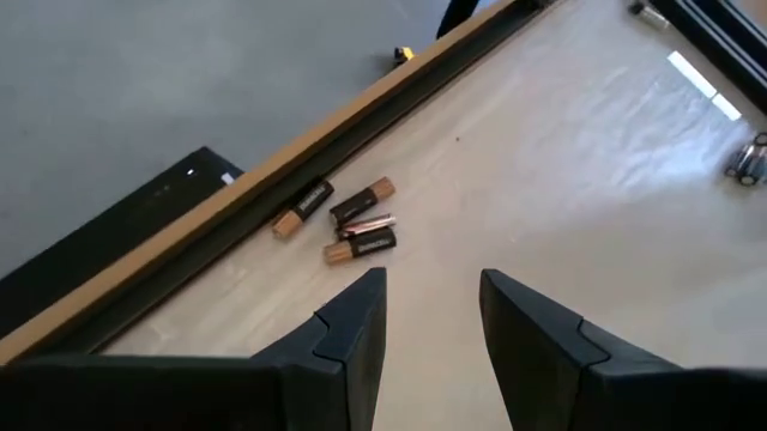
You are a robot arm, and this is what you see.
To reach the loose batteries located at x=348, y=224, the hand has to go left.
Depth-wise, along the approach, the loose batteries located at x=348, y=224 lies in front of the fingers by 15 cm.
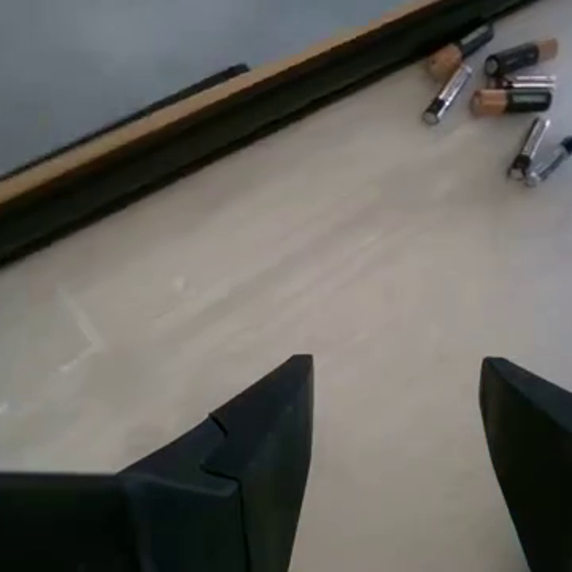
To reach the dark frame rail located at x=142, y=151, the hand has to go left.
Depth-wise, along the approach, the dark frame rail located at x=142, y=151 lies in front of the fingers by 16 cm.
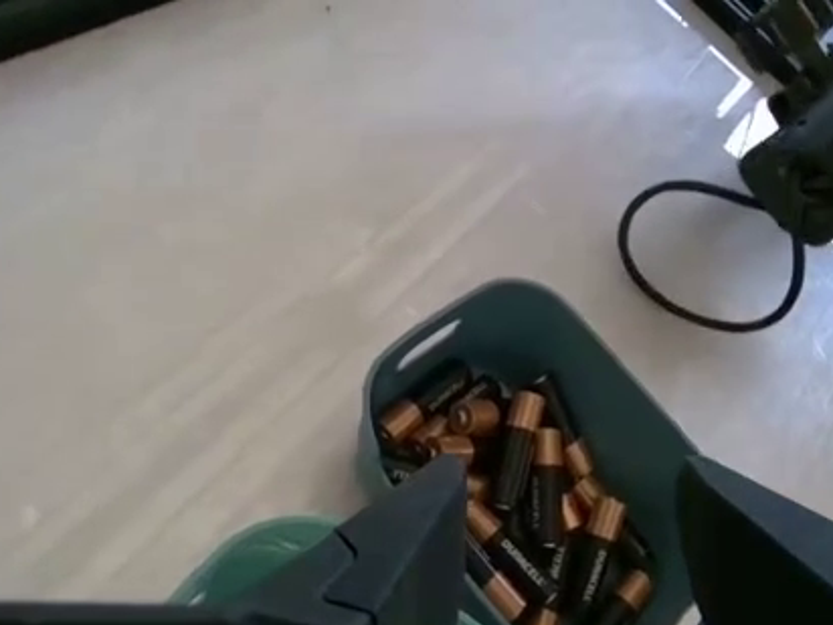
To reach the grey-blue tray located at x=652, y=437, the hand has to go right.
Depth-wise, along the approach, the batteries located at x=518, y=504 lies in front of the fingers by 13 cm.
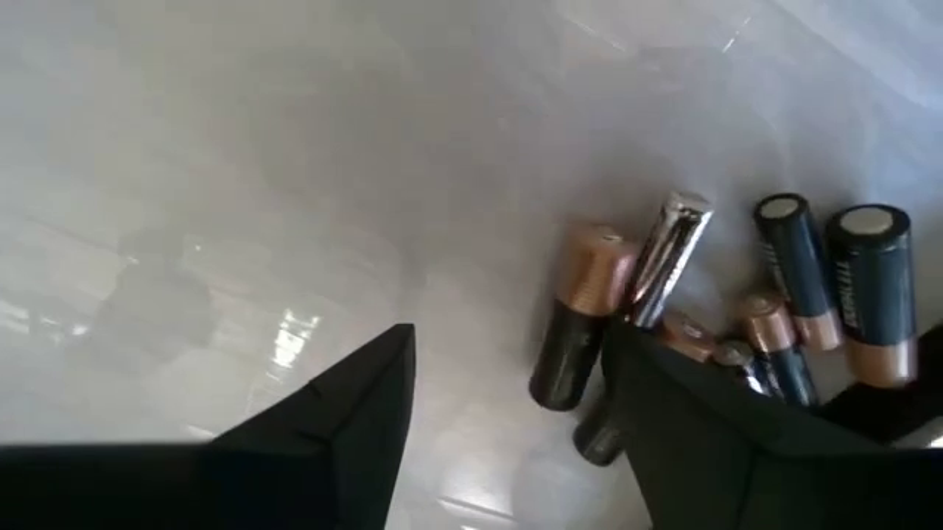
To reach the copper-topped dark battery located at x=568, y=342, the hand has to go right.
